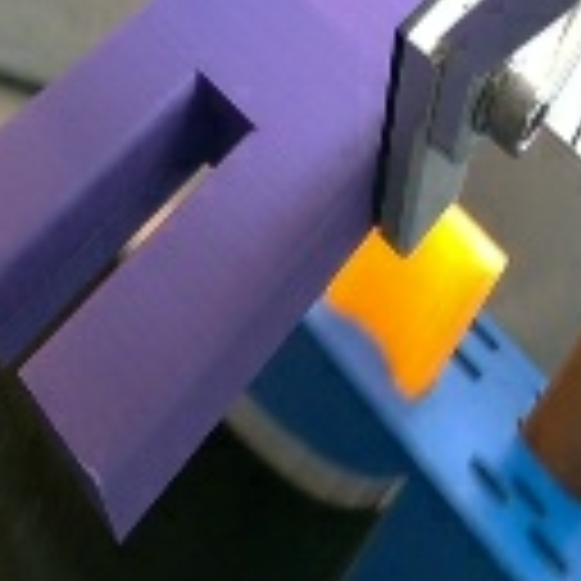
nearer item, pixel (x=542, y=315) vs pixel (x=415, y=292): Pixel (x=415, y=292).
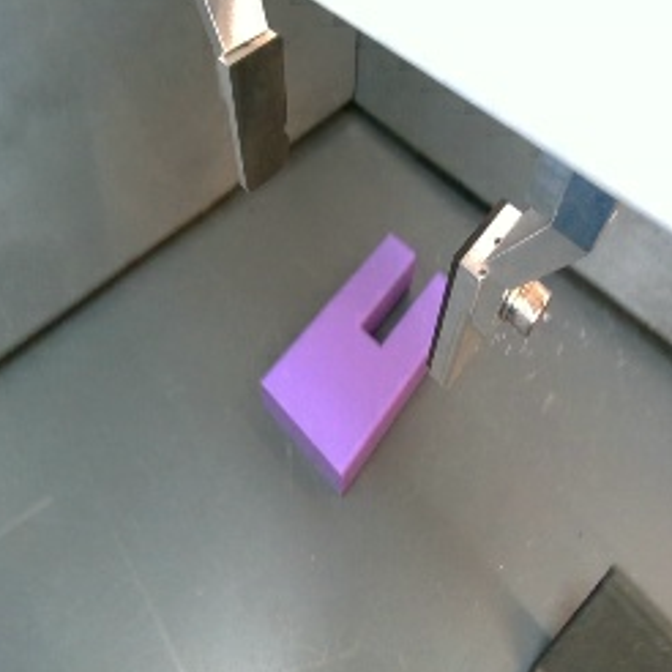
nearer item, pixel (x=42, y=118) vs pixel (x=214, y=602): Pixel (x=214, y=602).
